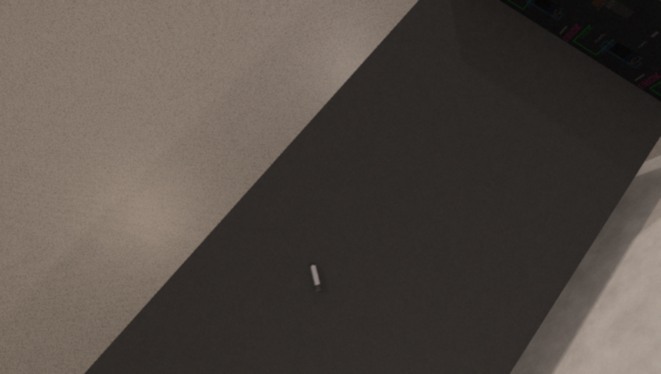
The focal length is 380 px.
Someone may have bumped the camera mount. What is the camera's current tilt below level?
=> 75 degrees
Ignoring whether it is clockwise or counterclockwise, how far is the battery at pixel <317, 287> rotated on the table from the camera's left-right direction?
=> 76 degrees
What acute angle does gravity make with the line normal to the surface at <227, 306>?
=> 0 degrees
